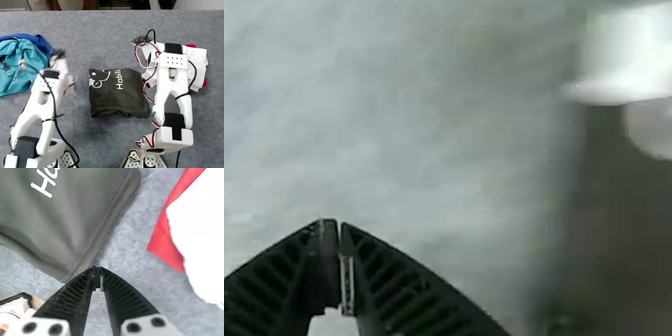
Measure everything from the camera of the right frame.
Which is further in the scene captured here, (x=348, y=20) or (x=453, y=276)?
(x=453, y=276)

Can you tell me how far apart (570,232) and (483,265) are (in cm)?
2.8

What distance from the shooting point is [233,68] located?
0.517 feet

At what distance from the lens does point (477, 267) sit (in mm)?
189

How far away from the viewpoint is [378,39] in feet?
0.529

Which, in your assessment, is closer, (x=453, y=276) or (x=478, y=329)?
(x=478, y=329)

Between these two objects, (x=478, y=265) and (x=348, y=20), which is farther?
(x=478, y=265)

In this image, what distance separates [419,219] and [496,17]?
0.206ft

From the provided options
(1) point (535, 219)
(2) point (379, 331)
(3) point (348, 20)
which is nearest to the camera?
(2) point (379, 331)

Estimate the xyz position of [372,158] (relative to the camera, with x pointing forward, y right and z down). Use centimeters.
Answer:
(17.3, -2.2, -0.3)

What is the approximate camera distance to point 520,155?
179mm

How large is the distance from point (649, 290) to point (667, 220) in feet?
0.075

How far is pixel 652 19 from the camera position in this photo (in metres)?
0.171

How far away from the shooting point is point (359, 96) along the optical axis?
16.6 cm

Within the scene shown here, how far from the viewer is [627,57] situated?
6.83 inches

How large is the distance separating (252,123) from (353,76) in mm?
32

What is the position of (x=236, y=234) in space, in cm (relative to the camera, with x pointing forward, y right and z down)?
(17.4, -6.4, 2.0)

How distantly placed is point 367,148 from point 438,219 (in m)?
0.031

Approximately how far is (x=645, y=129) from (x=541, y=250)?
0.152ft

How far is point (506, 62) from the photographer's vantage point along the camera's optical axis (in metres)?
0.169

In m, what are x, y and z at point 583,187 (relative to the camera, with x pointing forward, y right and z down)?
(0.185, 0.040, 0.006)

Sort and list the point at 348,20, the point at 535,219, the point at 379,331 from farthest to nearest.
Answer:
the point at 535,219 → the point at 348,20 → the point at 379,331

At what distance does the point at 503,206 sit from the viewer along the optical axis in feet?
0.602
